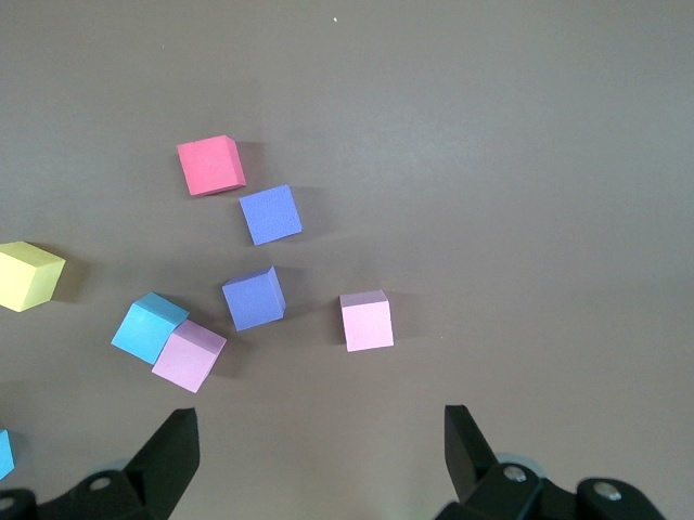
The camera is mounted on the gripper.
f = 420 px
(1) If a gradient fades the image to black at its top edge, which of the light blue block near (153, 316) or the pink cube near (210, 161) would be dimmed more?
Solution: the pink cube
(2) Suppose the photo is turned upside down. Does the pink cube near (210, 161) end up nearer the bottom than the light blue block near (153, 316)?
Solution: yes
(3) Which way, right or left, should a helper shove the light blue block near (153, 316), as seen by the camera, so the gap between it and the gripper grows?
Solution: left
